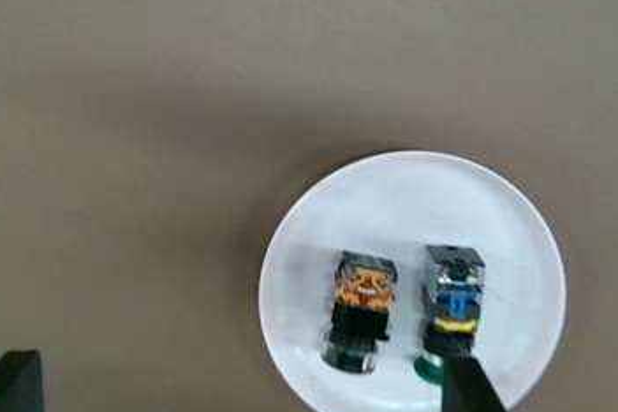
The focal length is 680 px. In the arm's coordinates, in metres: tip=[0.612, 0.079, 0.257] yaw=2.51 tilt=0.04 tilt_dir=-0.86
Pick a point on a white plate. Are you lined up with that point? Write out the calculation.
White plate: pixel (400, 201)
Going straight down, the gripper lands at: (289, 175)
Offset right in the image ~ 0.068 m
Offset up in the image ~ -0.016 m
Image right, in the arm's axes = (cos(yaw), sin(yaw)) = (cos(2.51), sin(2.51)) = (-0.807, 0.590)
Image up, in the arm's axes = (-sin(yaw), cos(yaw)) = (-0.590, -0.807)
Move = offset right * image right + offset up * image up = 0.068 * (-0.807, 0.590) + (-0.016) * (-0.590, -0.807) = (-0.045, 0.053) m
Target = tip + move = (0.612, 0.079) + (-0.045, 0.053) = (0.567, 0.132) m
Length of the move = sqrt((-0.045)**2 + 0.053**2) = 0.070 m
Lined up (within 0.02 m)? 0.070 >= 0.02, so no
